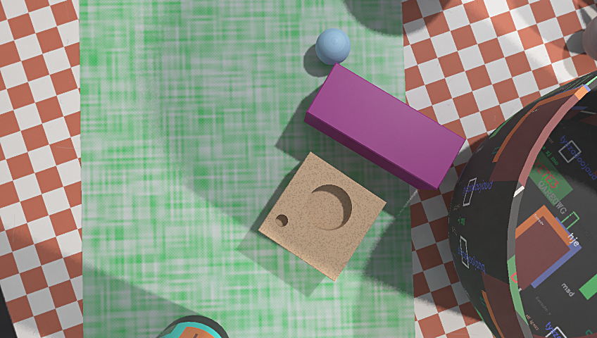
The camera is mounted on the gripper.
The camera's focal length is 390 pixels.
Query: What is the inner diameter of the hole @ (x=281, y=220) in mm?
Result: ~9mm
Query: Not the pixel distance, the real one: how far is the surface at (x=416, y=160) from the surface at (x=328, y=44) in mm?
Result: ~104mm
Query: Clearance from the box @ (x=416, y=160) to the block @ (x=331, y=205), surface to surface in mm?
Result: ~21mm
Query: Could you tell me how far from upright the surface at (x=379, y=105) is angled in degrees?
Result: ~90°
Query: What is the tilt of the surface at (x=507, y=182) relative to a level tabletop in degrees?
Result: ~90°
